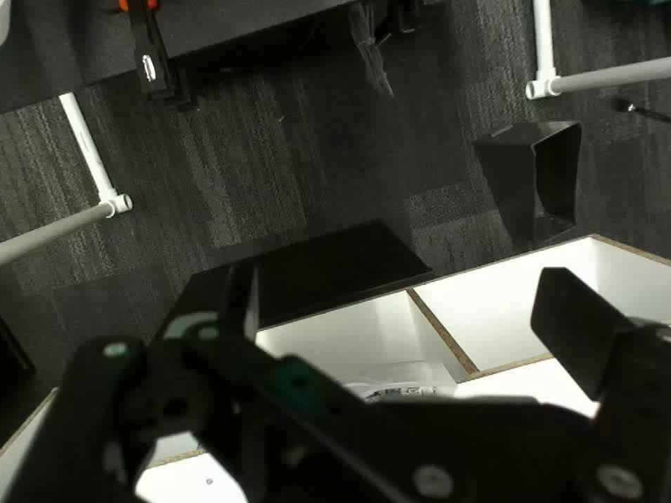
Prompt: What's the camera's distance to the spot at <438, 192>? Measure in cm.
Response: It's 129.3 cm away.

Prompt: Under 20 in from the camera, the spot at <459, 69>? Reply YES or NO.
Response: NO

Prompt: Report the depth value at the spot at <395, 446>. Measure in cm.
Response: About 7.4 cm.

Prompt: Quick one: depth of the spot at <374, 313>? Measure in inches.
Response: Around 32.6 in.

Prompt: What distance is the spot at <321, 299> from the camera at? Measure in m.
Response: The depth is 0.854 m.

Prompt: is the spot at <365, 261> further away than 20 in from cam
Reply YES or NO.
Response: YES

